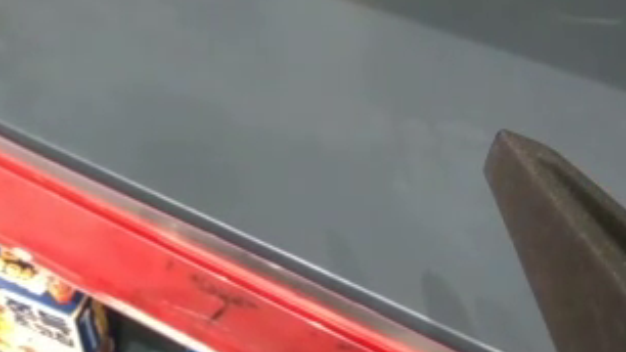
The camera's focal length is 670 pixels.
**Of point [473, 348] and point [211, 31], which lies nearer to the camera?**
Of point [473, 348] and point [211, 31], the one in front from the camera's view is point [473, 348].

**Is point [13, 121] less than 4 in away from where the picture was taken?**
Nope

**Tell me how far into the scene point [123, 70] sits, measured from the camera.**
Point [123, 70] appears at a camera distance of 10.2 in.

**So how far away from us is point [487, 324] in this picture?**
The distance from the camera to point [487, 324] comes out to 9.0 in.

